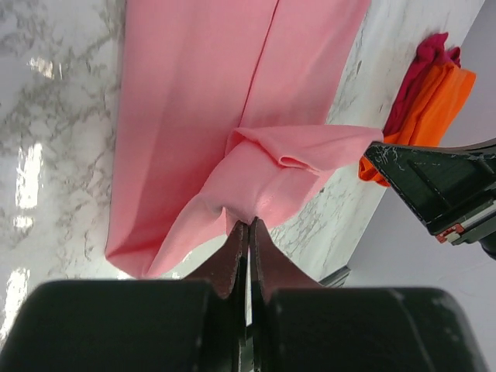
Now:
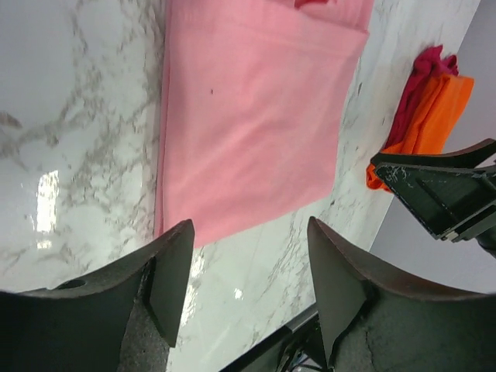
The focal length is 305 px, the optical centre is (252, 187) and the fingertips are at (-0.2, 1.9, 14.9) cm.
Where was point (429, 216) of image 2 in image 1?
[420, 201]
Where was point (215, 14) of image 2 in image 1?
out of view
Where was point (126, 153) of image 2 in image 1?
[78, 99]
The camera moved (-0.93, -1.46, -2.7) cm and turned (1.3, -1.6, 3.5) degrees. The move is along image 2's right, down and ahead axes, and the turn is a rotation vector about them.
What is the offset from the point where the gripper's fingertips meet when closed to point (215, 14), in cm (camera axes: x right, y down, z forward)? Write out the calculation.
In image 1: out of view, so can't triangulate
Estimated depth ~ 17.0 cm
Right of the camera ~ -2.1 cm
Down from the camera ~ -9.8 cm
From the fingertips = (right, down, depth) - fingertips = (-2.1, -9.8, 17.0) - (-0.2, 1.9, 14.9) = (-1.9, -11.7, 2.1) cm
Would the fingertips close on that exact spot? no
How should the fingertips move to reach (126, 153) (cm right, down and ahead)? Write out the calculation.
In image 1: (78, 99)
Lens distortion: small
Without the rotation = (78, 99) rotated by (-1.3, 1.6, -3.5) degrees = (85, 118)
Parallax in x = 85 - 126 = -41 px
Pixels from centre = 85 - 252 = -167 px
Depth = (focal length * move right - pixels from centre * move ahead) / parallax = (305 * (-0.93) - (-167) * (-2.7)) / (-41) = (-283.65 - 450.9) / (-41) = -734.55 / (-41) = 17.9 cm
Right of the camera = (x - centre x) * depth / focal length = (126 - 252) * 17.9 / 305 = -7.4 cm
Down from the camera = (y - centre y) * depth / focal length = (153 - 187) * 17.9 / 305 = -2.0 cm
From the fingertips = (right, down, depth) - fingertips = (-7.4, -2.0, 17.9) - (-0.2, 1.9, 14.9) = (-7.2, -3.9, 3.0) cm
Would the fingertips close on that exact spot? no
